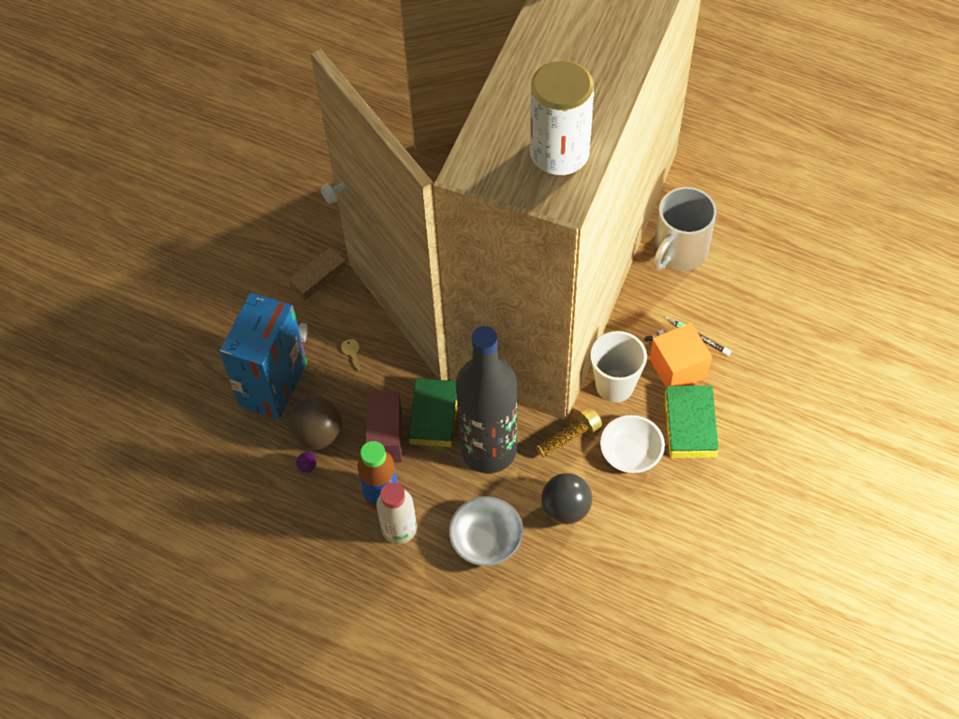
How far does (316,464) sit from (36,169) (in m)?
0.68

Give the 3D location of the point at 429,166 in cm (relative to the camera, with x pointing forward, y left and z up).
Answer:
(219.1, 7.6, 29.2)

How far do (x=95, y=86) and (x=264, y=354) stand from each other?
2.226 ft

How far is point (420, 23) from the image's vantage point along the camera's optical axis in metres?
1.96

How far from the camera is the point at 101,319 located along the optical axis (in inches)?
81.61

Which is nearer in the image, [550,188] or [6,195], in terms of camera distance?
[550,188]

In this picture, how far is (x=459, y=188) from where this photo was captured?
160.6 centimetres

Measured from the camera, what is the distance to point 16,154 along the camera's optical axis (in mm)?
2219

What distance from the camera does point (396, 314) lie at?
201.8cm

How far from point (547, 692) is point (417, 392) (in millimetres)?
442

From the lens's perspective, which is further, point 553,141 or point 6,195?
point 6,195

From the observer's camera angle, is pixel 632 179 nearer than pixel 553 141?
No

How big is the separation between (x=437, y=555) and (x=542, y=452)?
195 mm

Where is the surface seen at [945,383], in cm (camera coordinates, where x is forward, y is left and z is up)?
(199.4, -63.9, -3.3)

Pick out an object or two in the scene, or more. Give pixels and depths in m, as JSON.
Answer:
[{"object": "mug", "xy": [686, 218], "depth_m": 2.108}, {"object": "ball", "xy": [567, 498], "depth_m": 1.854}]

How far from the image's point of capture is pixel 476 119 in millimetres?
1652

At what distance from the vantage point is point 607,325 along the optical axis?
6.726ft

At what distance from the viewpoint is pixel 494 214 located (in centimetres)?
161.2
